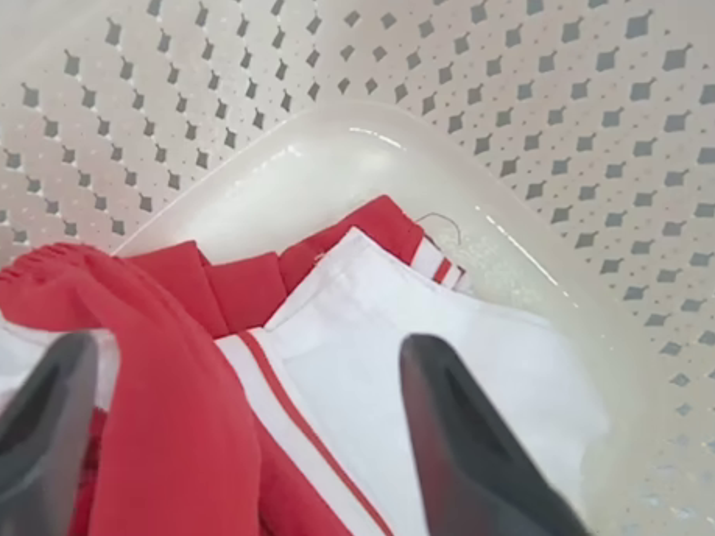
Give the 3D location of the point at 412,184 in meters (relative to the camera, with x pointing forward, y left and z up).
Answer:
(0.282, -0.019, 0.030)

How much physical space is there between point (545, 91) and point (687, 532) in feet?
0.453

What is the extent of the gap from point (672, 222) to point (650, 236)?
1.0 centimetres

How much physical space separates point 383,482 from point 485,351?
0.198 feet

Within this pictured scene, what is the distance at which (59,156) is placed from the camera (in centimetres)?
19.1

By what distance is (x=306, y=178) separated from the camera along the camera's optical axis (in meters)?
0.277

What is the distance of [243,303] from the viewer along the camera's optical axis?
0.236 m

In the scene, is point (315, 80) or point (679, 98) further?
point (315, 80)

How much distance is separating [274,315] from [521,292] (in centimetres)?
9.4

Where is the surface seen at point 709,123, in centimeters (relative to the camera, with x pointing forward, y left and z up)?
(21.3, -9.1, 3.7)

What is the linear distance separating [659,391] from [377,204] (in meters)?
0.114

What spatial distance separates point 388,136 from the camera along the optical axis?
0.927 feet

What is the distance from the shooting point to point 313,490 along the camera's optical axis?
200 millimetres

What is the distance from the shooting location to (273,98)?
10.14 inches

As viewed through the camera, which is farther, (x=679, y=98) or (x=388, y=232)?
(x=388, y=232)

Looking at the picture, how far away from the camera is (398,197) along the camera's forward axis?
0.280 m

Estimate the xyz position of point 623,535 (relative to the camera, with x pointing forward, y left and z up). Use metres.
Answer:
(0.247, -0.085, -0.086)

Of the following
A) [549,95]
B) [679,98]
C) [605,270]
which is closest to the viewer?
[679,98]

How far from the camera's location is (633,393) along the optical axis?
0.890 ft

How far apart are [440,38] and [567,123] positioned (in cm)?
4.7

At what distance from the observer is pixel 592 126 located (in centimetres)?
24.0

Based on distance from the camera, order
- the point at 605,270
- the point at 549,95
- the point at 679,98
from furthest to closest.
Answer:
the point at 605,270 > the point at 549,95 > the point at 679,98
